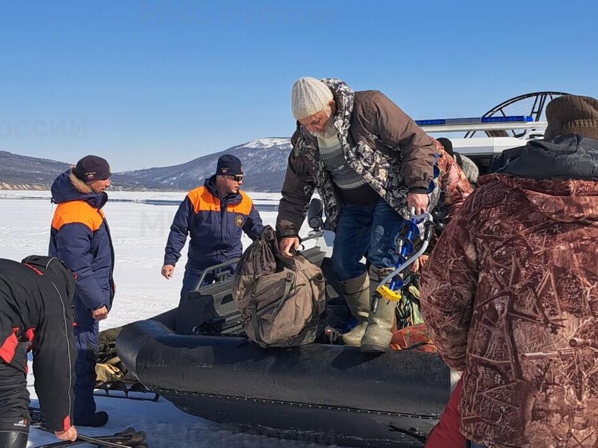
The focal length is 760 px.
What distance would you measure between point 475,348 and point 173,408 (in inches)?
137

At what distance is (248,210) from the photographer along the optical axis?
606 cm

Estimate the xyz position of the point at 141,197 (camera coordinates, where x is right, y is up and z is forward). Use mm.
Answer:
(-14792, 2459, 70483)

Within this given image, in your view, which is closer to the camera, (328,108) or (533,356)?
(533,356)

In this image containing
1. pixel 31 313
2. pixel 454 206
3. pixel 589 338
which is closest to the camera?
pixel 589 338

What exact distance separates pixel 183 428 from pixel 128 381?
0.79 m

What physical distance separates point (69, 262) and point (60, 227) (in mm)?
211

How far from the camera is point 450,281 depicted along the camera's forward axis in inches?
74.8

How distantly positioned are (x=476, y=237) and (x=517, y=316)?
0.22 m

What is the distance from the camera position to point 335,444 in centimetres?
410

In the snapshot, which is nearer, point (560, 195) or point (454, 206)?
point (560, 195)

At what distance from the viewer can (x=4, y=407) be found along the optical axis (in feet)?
10.8

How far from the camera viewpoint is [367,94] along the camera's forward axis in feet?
12.4

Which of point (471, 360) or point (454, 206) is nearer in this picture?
point (471, 360)

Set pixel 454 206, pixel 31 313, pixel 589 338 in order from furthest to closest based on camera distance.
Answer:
pixel 454 206, pixel 31 313, pixel 589 338

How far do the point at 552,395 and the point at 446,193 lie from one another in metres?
2.40

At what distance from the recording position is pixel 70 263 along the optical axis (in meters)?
4.42

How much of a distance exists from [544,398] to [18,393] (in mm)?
2458

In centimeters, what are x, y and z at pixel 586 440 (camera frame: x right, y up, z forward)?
(66, -50, 174)

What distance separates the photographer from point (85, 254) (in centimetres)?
447

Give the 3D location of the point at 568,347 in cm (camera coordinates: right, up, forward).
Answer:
(62, -28, 175)

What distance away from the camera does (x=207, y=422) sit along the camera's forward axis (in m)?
4.63

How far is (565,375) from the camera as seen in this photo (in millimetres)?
1747
